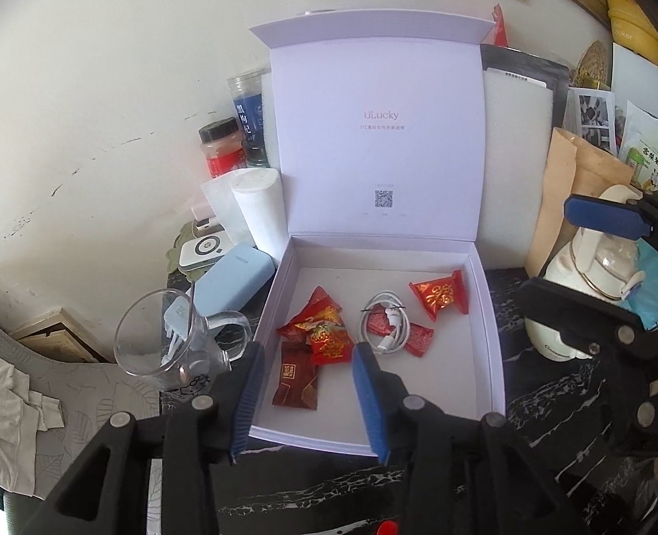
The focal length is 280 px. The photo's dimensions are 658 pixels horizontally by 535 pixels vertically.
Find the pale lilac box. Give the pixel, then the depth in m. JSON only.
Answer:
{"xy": [488, 325], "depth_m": 0.238}

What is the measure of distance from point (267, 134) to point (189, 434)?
29.6 cm

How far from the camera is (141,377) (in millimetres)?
168

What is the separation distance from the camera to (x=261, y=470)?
20.5 cm

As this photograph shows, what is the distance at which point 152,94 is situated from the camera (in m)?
0.31

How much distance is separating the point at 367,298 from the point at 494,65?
358mm

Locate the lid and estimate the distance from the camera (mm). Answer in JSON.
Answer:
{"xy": [378, 137], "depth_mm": 263}

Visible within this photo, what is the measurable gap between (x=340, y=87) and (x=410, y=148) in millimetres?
93

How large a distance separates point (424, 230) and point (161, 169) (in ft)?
1.37

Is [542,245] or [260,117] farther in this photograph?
[260,117]

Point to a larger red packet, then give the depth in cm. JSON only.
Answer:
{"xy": [440, 295], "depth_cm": 28.3}

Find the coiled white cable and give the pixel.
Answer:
(385, 325)

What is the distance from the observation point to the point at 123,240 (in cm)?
44.9

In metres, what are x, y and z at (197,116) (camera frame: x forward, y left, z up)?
(0.360, 0.200, 0.237)

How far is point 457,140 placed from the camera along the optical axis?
24.7cm

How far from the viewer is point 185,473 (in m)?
0.04

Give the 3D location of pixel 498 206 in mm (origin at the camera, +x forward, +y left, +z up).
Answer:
(282, -199, 71)

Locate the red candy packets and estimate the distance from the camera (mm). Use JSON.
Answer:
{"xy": [318, 330], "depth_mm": 269}

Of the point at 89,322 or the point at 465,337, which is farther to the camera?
the point at 89,322

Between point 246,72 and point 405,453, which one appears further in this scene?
point 246,72

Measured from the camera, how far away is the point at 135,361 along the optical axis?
0.19 metres

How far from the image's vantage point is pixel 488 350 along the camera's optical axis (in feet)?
0.75

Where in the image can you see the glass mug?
[166, 339]
